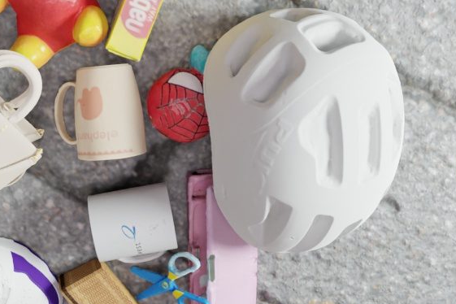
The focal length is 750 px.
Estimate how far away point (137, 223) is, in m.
0.89
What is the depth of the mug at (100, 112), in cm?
87.1
